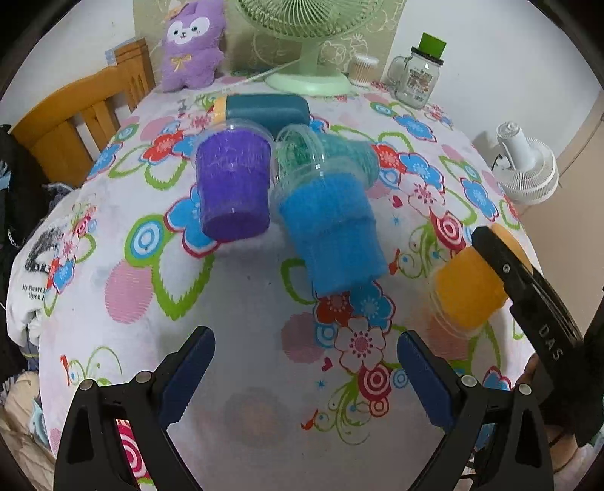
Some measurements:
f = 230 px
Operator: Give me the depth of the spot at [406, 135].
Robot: 311 mm
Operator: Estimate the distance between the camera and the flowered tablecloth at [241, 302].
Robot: 169 mm
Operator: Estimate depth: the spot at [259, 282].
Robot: 177 mm
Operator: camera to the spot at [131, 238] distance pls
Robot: 178 mm
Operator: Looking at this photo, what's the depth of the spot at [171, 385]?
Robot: 64 mm
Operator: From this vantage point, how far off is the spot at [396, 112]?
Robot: 350 mm
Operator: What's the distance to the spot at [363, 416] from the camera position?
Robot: 140 mm
